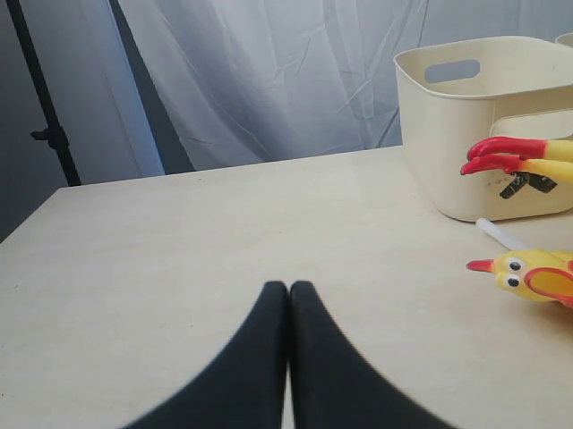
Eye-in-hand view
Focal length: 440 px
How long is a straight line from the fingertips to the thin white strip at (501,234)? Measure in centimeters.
38.9
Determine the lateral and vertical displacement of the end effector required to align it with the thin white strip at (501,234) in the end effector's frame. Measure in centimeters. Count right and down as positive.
[21.4, 12.2]
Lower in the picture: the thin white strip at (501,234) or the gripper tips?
the gripper tips
